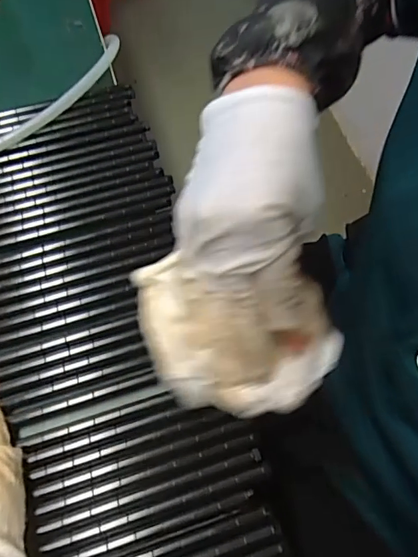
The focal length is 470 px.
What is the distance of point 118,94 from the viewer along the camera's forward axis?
0.34 meters

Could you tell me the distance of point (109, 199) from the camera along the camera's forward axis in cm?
30.5

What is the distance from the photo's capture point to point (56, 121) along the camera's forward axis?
32.4cm

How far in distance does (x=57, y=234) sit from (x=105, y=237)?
0.101 feet

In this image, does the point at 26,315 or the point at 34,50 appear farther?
the point at 34,50

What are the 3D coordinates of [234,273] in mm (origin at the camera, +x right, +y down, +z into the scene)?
(11, -4, 228)

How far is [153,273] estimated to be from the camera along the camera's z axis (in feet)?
0.87

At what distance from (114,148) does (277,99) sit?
134mm

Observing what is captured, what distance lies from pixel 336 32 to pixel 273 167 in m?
0.10

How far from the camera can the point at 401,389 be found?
0.24 m

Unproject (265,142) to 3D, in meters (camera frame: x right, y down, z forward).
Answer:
(0.026, -0.067, 0.224)

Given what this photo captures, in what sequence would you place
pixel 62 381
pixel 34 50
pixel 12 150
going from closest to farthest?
pixel 62 381
pixel 12 150
pixel 34 50

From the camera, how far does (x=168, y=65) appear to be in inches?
52.26

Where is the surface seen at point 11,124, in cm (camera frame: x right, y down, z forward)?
(-14.5, -11.4, 32.3)

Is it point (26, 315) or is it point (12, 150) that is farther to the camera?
point (12, 150)

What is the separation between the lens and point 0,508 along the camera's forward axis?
0.21 metres

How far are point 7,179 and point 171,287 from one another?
0.466 feet

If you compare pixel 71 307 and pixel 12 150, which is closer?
pixel 71 307

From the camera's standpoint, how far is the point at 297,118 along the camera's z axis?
23.4 centimetres

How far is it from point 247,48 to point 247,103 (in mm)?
41

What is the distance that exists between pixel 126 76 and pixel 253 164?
4.130 ft

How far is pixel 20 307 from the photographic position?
27.3 cm

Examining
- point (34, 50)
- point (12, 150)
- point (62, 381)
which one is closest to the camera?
point (62, 381)
